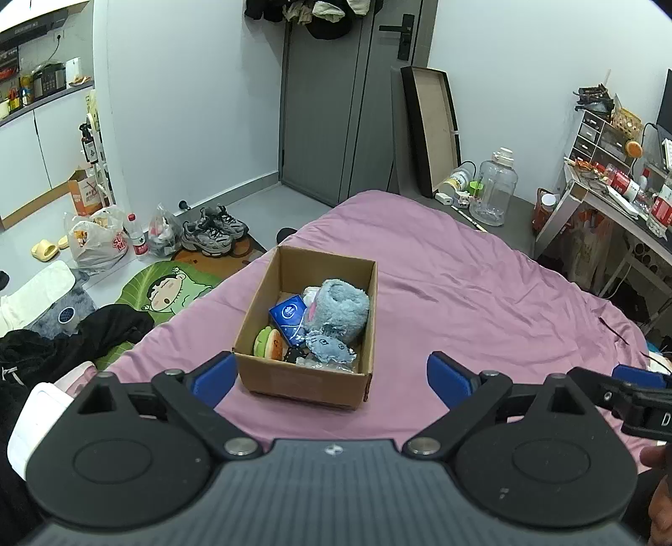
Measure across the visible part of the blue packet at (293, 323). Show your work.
Real span ≈ 7.0 cm
Opposite edges: (282, 301), (303, 343)
Span in pixels = √((303 − 282)² + (343 − 301)²) = 47 px
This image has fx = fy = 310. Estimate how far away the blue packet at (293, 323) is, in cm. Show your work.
Distance from the camera = focal length × real span / span in pixels = 310 × 7.0 / 47 = 46.2 cm
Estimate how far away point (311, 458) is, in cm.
5.6
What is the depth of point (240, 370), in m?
0.340
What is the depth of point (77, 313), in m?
0.916
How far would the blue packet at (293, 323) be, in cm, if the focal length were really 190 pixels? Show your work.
Distance from the camera = focal length × real span / span in pixels = 190 × 7.0 / 47 = 28.3 cm
